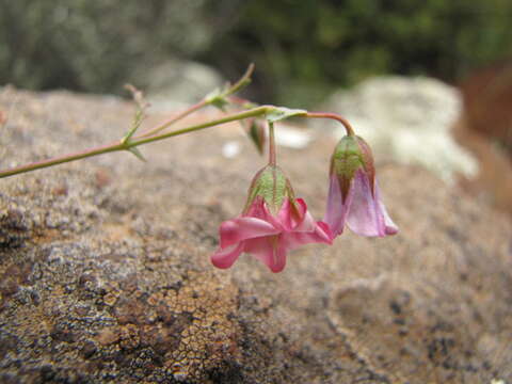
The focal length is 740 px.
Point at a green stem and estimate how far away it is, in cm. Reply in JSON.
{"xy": [203, 104], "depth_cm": 8.9}
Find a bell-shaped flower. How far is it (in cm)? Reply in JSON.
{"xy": [269, 224], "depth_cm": 7.0}
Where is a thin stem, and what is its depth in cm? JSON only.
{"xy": [205, 125], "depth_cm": 7.6}
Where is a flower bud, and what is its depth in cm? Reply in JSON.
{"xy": [355, 192], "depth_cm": 7.7}
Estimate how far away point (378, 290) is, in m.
0.10
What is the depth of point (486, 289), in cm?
10.7
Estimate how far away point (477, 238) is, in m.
0.12
